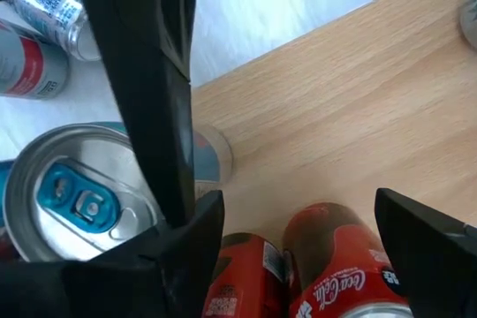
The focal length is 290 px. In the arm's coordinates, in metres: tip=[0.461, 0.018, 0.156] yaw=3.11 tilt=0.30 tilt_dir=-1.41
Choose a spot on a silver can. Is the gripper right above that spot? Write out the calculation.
Silver can: pixel (29, 61)
Where the gripper would land: (294, 173)
Gap right in the image ≈ -0.194 m
Gap up in the image ≈ 0.082 m
Image right, in the arm's axes = (cos(yaw), sin(yaw)) = (cos(3.11), sin(3.11)) = (-1.000, 0.032)
Image up, in the arm's axes = (-sin(yaw), cos(yaw)) = (-0.032, -1.000)
Move = gap right × image right + gap up × image up = -0.194 × (-1.000, 0.032) + 0.082 × (-0.032, -1.000) = (0.191, -0.088) m
Target = tip + move = (0.461, 0.018) + (0.191, -0.088) = (0.652, -0.070) m
Distance to move = √(0.191² + (-0.088)²) = 0.210 m
Lined up (within 0.02 m)? 0.210 ≥ 0.02, so no
